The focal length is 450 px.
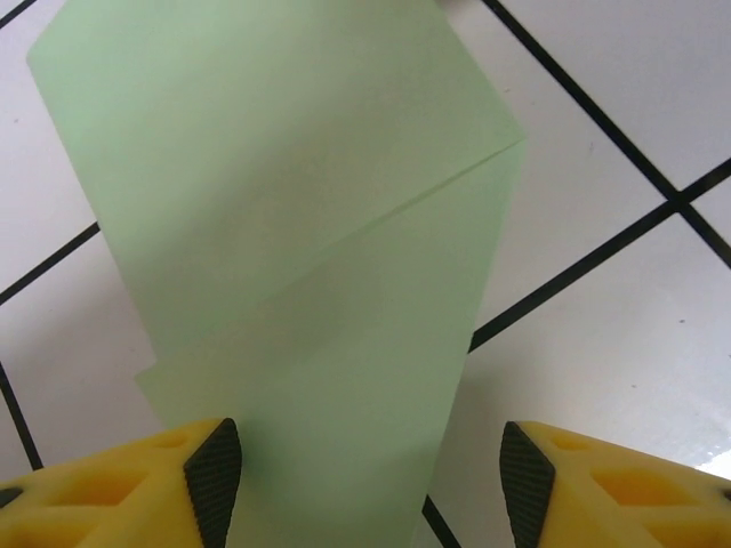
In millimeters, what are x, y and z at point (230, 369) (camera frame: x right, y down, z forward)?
(-39, 27, 132)

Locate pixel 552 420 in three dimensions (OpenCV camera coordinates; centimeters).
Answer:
(4.8, 3.7, 11.5)

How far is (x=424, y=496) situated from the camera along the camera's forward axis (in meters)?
0.117

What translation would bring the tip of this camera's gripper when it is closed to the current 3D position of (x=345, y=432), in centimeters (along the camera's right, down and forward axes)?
(-0.6, 0.8, 2.8)

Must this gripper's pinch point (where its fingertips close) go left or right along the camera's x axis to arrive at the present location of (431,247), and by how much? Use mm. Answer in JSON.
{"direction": "right", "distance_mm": 18}

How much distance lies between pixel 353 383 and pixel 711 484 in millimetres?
79

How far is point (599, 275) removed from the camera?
11.9 centimetres

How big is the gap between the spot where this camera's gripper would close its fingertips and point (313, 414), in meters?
0.035

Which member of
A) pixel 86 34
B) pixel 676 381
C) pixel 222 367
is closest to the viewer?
pixel 676 381

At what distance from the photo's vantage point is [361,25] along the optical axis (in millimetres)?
143

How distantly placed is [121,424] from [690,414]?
0.158 meters

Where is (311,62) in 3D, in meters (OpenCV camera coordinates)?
(-0.017, -0.069, 0.144)

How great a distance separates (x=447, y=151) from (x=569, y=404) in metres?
0.076

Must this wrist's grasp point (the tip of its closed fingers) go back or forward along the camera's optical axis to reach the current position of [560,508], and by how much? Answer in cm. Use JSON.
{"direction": "back", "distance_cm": 2.7}

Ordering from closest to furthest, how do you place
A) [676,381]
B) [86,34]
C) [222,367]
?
[676,381] < [222,367] < [86,34]

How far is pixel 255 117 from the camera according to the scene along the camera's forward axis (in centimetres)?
14.4

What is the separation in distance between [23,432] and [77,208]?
75 millimetres

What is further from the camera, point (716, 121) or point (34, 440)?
point (34, 440)

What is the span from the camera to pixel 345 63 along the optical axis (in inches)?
5.56

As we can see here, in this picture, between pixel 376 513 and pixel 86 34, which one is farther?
pixel 86 34

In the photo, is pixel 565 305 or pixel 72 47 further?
pixel 72 47

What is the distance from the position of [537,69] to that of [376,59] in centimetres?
4.8

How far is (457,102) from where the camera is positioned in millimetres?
133

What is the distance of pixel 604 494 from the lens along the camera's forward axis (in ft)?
0.204

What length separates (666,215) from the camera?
0.118 m

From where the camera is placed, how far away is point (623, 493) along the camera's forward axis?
7.1 centimetres

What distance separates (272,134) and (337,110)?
0.072ft
